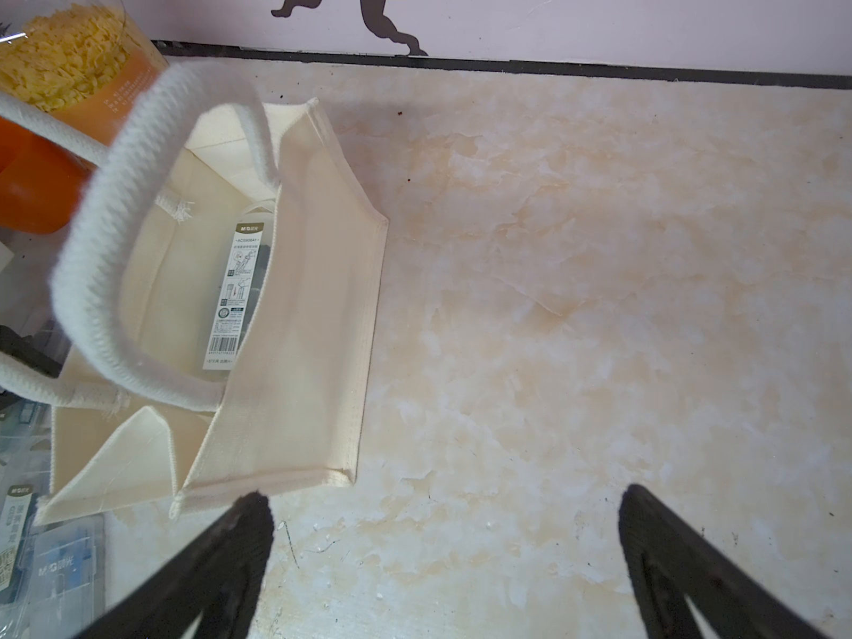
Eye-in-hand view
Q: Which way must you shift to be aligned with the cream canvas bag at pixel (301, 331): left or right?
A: left
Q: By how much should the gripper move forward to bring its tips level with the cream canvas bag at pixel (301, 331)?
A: ~0.142 m
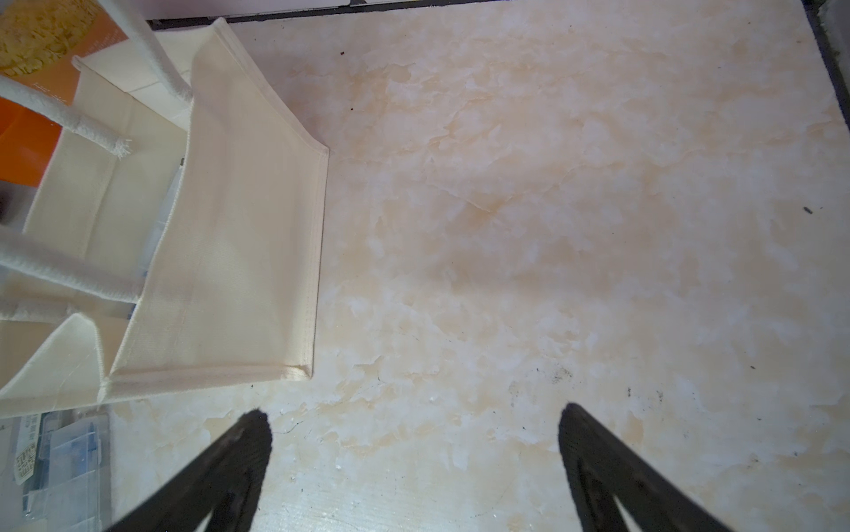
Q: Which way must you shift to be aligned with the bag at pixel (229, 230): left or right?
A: left
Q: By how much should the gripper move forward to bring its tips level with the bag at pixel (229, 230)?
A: ~0.132 m
